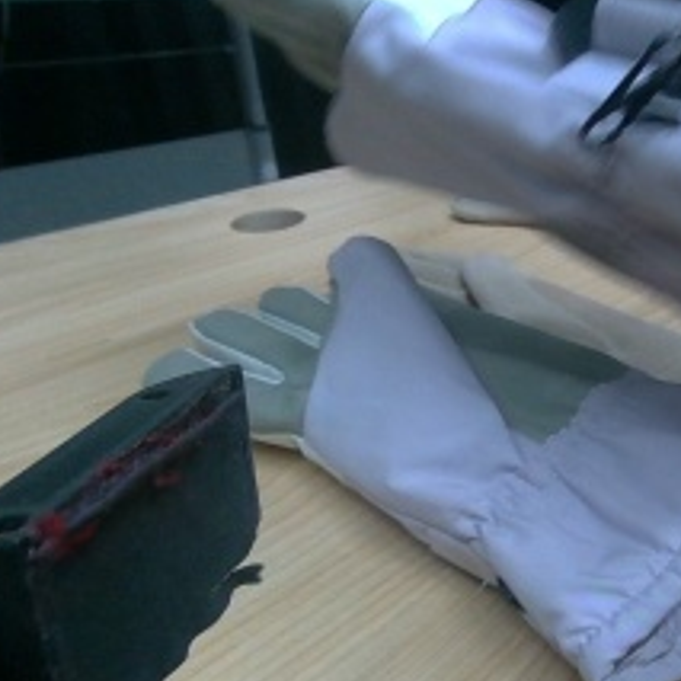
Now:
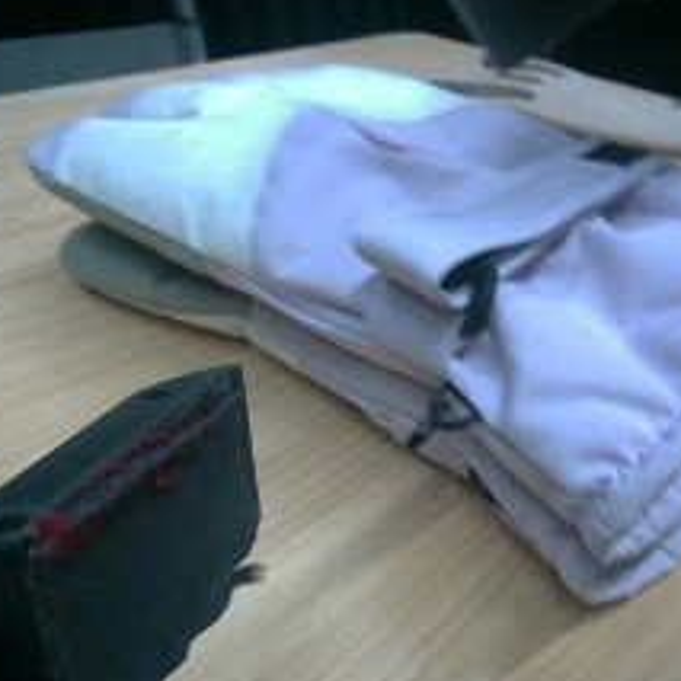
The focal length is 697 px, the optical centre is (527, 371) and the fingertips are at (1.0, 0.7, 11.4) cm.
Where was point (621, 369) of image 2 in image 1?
[624, 506]
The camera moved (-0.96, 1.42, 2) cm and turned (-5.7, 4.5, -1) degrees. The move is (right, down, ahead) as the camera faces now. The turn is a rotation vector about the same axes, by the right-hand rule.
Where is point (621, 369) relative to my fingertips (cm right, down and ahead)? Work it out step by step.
Same point in image 1: (624, 506)
Lens distortion: small
Corrected for the turn = (624, 506) rotated by (5.7, -4.5, 1) degrees = (566, 436)
Parallax in y = 436 - 369 = 67 px
Pixels from centre = 436 - 371 = 65 px
Depth = (focal length * move down - pixels from centre * move ahead) / parallax = (697 * 1.42 - 65 * 2) / 67 = (989.74 - 130) / 67 = 859.74 / 67 = 12.8 cm
Right of the camera = (x - centre x) * depth / focal length = (621 - 527) * 12.8 / 697 = 1.7 cm
Down from the camera = (y - centre y) * depth / focal length = (369 - 371) * 12.8 / 697 = 0.0 cm
From the fingertips = (right, down, depth) - fingertips = (1.7, 0.0, 12.8) - (1.0, 0.7, 11.4) = (0.7, -0.7, 1.4) cm
Would closing now pinch that exact spot? no
